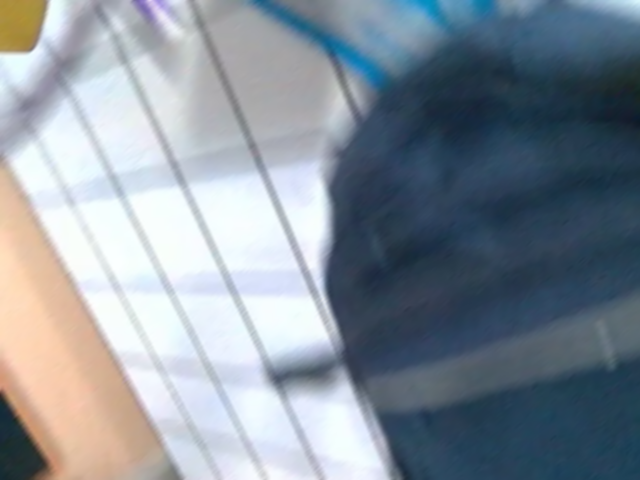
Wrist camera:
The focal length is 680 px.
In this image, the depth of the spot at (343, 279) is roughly 38.6 centimeters.
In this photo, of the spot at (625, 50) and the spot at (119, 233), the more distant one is the spot at (119, 233).
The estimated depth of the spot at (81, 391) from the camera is 85.7 centimeters.
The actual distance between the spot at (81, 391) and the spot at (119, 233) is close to 29.4 centimeters.
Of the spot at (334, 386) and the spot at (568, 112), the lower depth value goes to the spot at (568, 112).
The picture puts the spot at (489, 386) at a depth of 33.0 centimeters.
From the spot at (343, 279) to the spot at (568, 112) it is 17.6 centimeters.
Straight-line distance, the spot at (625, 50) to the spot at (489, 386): 17.0 centimeters.
